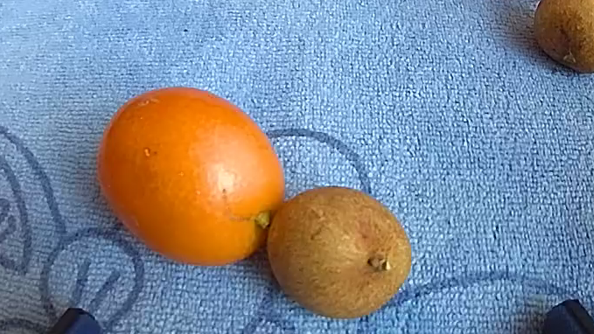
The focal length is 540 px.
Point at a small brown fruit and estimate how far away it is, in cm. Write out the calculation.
Position in the image: (338, 253)
Edges: (287, 202), (386, 301)
Apparent size = sqrt((386 - 287)^2 + (301 - 202)^2) = 140 px
Real size ≈ 2.7 cm
Distance = focal length * real size / apparent size = 540 * 2.7 / 140 = 10.4 cm
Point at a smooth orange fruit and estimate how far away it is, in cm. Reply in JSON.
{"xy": [188, 174], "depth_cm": 10.0}
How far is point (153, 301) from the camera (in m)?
0.114
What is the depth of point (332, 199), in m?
0.104
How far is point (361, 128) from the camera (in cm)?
13.9
